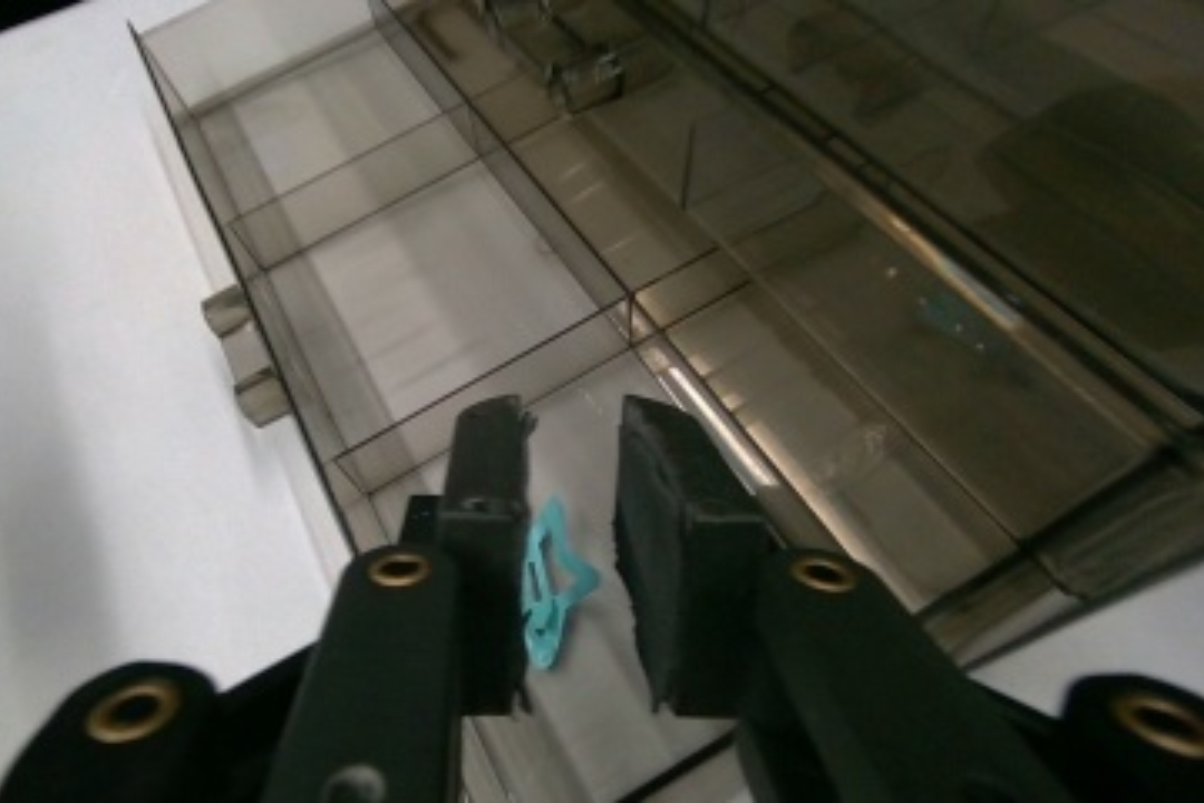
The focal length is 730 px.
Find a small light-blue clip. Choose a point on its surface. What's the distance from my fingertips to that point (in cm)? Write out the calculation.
Where the fingertips would meet: at (554, 443), depth ~ 11.2 cm
Small light-blue clip: at (543, 607), depth ~ 13.0 cm
Forward = object depth - fingertip depth = 13.0 - 11.2 = 1.8 cm
Right of the fingertips ~ -0.1 cm
Down from the fingertips ~ 3.0 cm
Total distance = sqrt(forward**2 + right**2 + down**2) = sqrt(1.8**2 + (-0.1)**2 + 3.0**2) = 3.5 cm
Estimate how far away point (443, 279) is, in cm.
17.7
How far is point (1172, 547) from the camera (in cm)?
7.1
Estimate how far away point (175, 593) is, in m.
0.146
